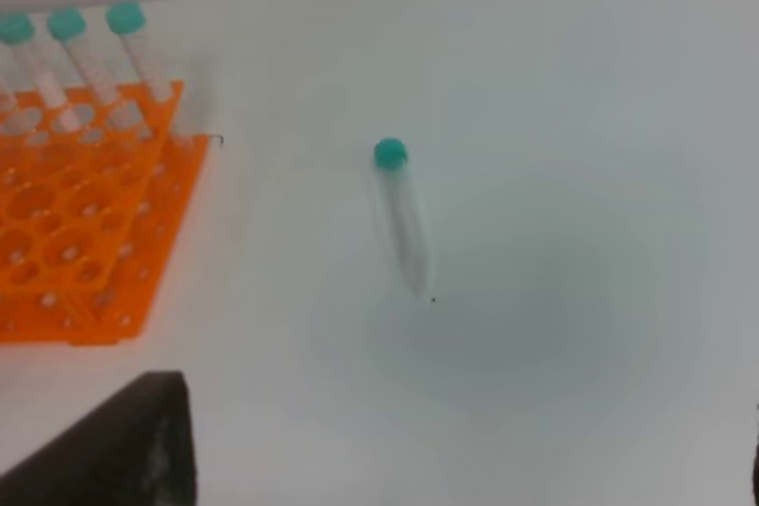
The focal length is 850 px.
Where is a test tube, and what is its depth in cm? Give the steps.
Location: (17, 29)
Edge pixels: (7, 14), (65, 130)
Size in pixels = √((65 - 7)² + (130 - 14)²) = 130 px
Actual size ≈ 8.5 cm
Depth = focal length × actual size / size in pixels = 850 × 8.5 / 130 = 55.6 cm
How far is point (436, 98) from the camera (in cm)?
61.4
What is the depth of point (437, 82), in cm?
62.5
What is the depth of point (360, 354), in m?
0.466
